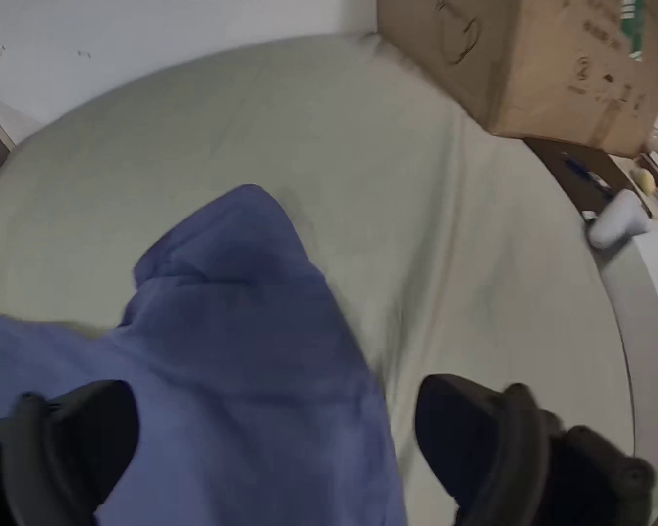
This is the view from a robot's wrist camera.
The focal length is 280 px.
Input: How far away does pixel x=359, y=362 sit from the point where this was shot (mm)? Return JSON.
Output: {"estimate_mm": 178}
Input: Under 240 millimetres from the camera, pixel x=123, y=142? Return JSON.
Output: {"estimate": false}
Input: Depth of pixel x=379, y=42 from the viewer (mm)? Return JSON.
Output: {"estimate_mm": 564}
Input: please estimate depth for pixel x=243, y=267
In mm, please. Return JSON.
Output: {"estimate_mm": 210}
